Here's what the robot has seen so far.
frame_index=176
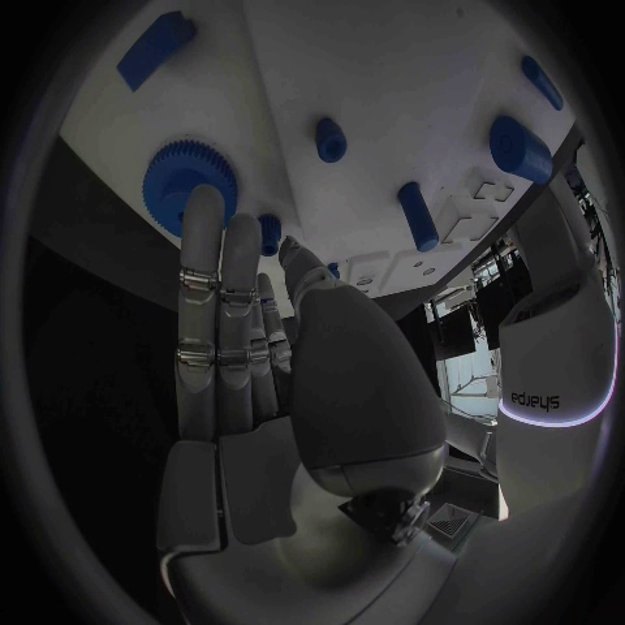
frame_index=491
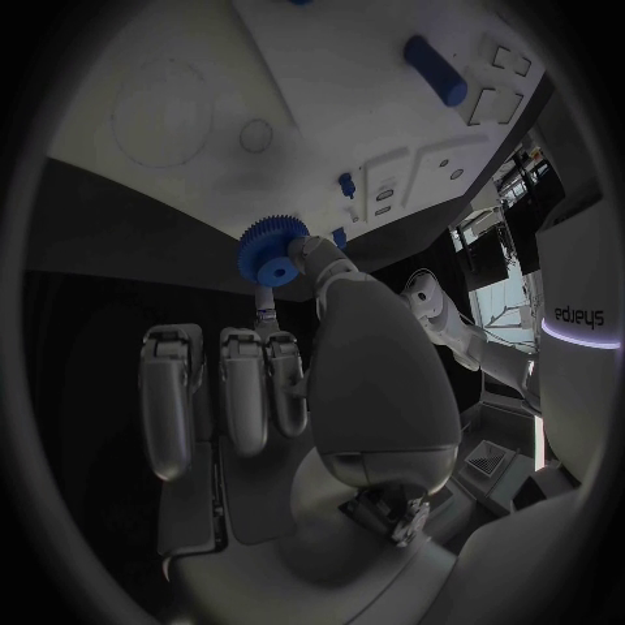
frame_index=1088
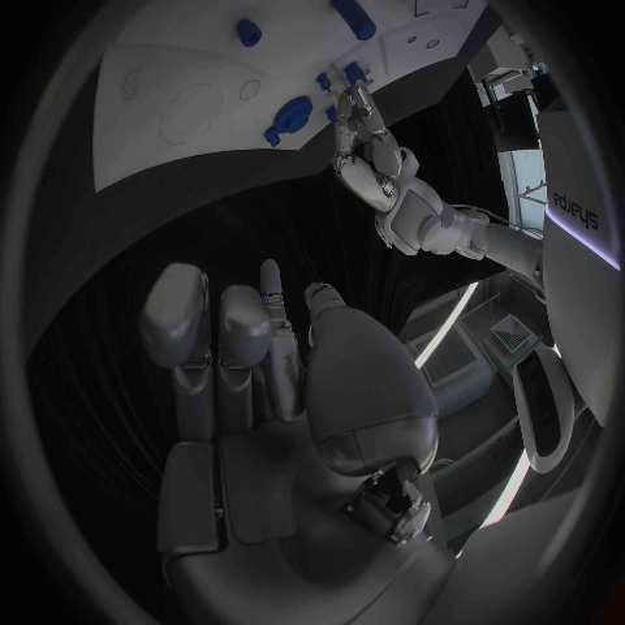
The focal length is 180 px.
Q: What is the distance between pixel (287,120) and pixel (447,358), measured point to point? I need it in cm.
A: That's roughly 247.8 cm.
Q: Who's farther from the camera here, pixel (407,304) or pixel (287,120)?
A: Pixel (407,304) is further away.
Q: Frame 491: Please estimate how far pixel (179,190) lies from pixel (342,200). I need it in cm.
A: The distance is about 17.4 cm.
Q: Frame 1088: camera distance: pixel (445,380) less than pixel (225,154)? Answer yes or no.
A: no
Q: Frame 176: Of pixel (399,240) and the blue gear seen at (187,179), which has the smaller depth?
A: That's the blue gear seen at (187,179).
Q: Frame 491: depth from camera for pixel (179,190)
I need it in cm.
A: Estimated at 10.1 cm.
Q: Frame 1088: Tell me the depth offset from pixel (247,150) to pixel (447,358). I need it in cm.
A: Approximately 154.8 cm.
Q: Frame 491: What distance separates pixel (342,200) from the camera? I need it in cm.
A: 19.7 cm, roughly.
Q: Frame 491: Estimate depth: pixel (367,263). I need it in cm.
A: About 53.4 cm from the camera.
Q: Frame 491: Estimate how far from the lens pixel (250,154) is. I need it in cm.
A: Its depth is about 10.4 cm.
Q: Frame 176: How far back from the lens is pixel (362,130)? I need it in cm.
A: Roughly 6.5 cm.
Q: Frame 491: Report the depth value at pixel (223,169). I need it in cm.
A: Somewhere near 10.6 cm.
